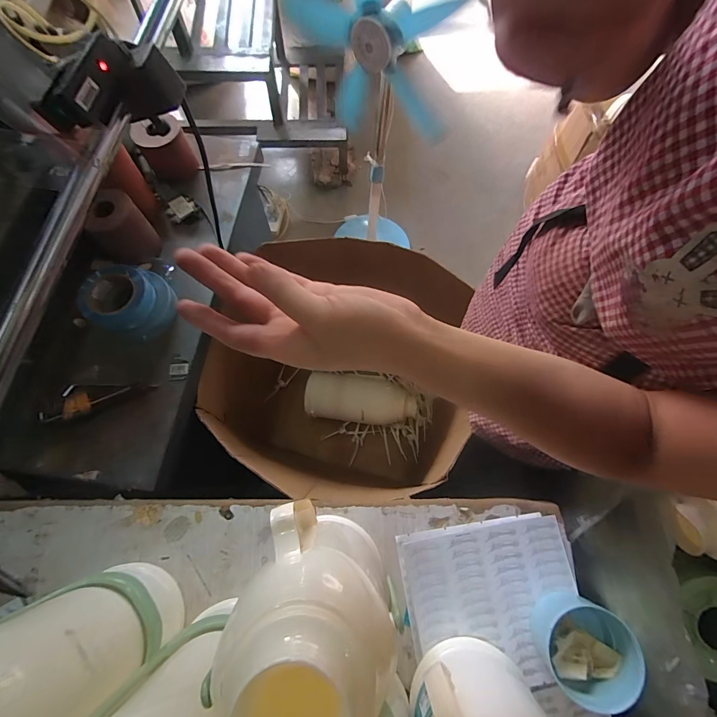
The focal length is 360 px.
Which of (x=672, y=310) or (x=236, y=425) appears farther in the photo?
(x=236, y=425)

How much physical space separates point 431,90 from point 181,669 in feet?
7.28

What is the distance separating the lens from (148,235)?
756 mm

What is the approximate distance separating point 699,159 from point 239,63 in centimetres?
142.6

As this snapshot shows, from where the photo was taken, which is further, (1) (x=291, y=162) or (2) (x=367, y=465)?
(1) (x=291, y=162)

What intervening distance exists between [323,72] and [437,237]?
3.457ft

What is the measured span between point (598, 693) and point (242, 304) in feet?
1.99

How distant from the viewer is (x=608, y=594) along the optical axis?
22.80 inches

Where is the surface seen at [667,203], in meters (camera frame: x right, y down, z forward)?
(0.184, -0.093, 0.215)

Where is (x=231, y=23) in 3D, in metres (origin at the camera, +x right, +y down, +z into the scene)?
(-0.497, -1.308, 1.405)

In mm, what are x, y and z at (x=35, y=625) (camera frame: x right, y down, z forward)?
(-325, 269, 362)

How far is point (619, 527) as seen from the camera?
61.5cm

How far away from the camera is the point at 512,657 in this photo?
0.49 meters

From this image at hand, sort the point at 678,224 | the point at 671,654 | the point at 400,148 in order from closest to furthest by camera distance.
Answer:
1. the point at 678,224
2. the point at 671,654
3. the point at 400,148

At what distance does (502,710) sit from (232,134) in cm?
180.2

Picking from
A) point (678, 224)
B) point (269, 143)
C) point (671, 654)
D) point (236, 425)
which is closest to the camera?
point (678, 224)

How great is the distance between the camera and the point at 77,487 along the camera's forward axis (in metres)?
0.64

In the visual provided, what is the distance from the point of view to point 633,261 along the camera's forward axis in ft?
0.82

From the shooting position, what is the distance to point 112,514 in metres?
0.56

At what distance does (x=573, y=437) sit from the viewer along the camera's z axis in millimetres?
275

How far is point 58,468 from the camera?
24.47 inches

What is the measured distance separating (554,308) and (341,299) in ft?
1.03
